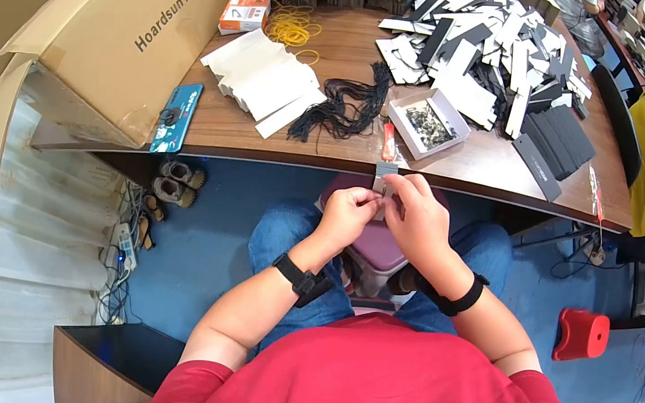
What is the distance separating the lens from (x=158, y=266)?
114.6 cm

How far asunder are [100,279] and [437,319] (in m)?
1.335

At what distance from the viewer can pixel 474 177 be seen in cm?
39.5

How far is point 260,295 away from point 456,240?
1.399 ft

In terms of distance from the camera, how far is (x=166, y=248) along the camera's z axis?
3.882 feet

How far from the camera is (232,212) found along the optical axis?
1206 mm

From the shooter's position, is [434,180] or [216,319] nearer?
[216,319]

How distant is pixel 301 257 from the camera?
1.206ft

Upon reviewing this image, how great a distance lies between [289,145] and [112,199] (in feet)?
3.891

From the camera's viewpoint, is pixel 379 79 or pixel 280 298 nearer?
pixel 280 298

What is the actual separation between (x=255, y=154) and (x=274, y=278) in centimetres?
20.0

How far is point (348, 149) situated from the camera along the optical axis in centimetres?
42.0

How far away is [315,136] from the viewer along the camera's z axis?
42.8cm

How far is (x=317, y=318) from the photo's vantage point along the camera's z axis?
0.484 m

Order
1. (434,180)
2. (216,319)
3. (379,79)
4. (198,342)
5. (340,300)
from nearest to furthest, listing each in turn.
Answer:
(198,342)
(216,319)
(434,180)
(379,79)
(340,300)

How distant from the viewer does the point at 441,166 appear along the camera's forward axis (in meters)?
0.400

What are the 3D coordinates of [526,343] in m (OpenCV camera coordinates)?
(0.301, 0.197, 0.282)

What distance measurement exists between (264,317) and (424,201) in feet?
0.852

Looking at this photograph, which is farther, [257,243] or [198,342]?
[257,243]

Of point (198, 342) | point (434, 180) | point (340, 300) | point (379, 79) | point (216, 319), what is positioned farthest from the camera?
point (340, 300)

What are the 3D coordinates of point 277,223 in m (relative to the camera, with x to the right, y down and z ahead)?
(-0.086, 0.041, 0.523)

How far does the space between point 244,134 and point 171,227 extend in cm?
100.7

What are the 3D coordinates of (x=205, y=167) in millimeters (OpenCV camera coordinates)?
(-549, -166, 1234)
